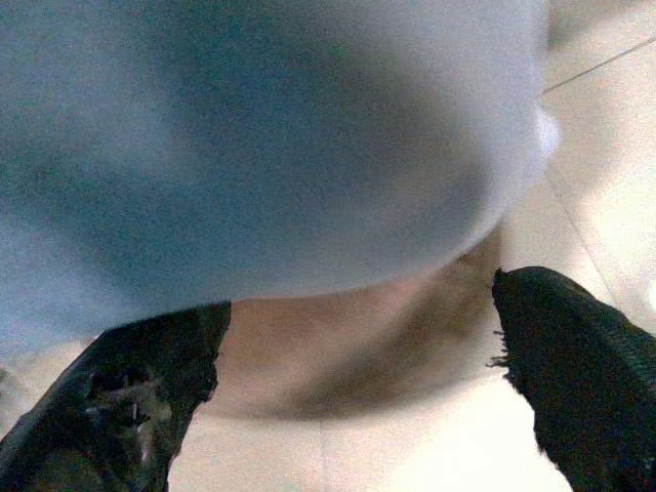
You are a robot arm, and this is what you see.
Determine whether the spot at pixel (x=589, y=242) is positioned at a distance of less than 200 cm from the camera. Yes
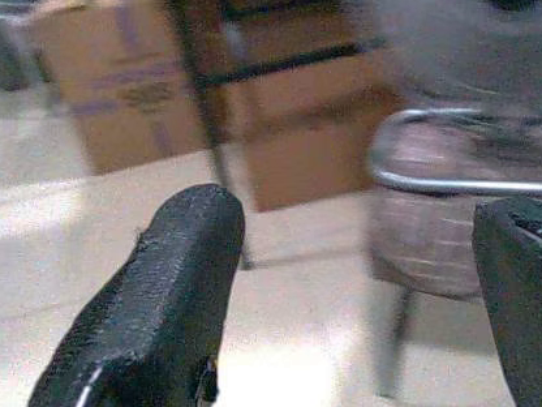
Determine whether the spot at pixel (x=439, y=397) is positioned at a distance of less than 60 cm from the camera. No
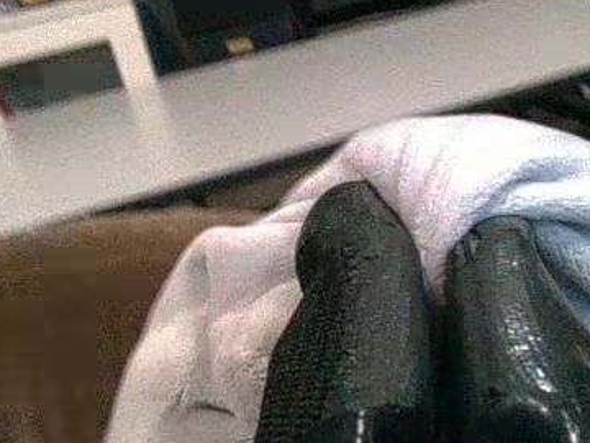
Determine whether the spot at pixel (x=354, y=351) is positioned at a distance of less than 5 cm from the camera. No
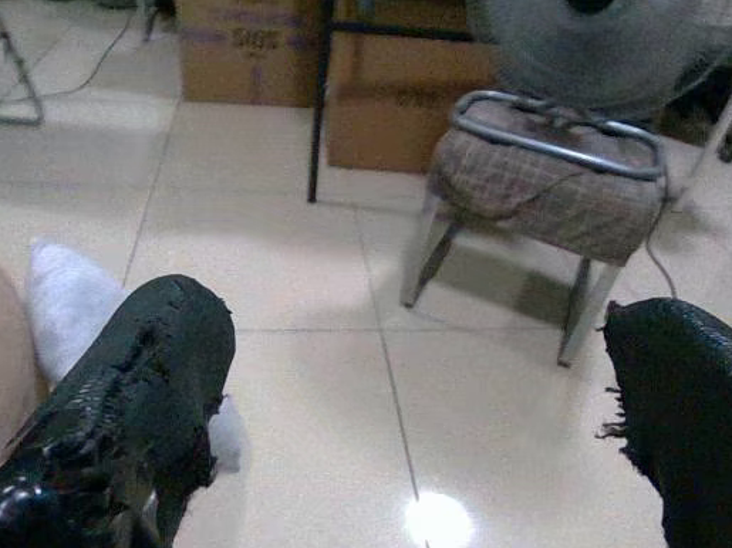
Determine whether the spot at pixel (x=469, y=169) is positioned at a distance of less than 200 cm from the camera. Yes
